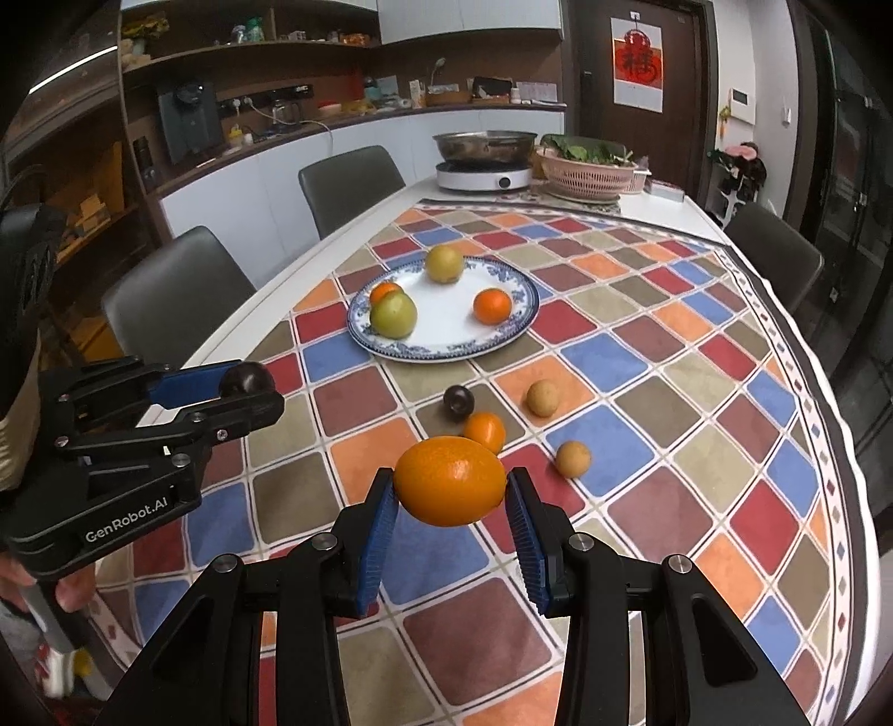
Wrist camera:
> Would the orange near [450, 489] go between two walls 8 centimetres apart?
yes
